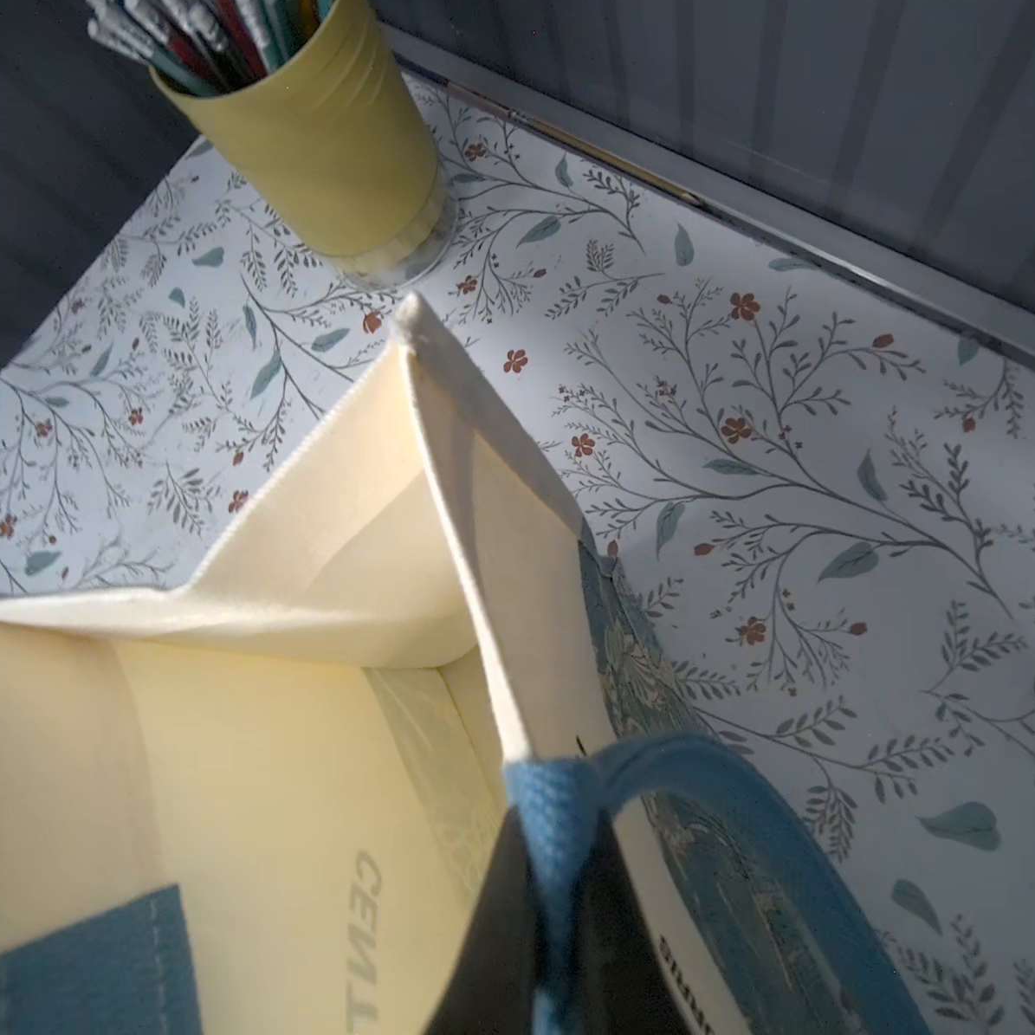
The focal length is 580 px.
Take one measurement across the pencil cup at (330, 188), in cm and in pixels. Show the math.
Physical span ≈ 14.2 cm
Edge pixels: (275, 71), (377, 288)
Span in the image = √((377 - 275)² + (288 - 71)²) = 240 px
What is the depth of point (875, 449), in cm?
31.2
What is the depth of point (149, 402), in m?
0.449
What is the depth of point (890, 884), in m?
0.261
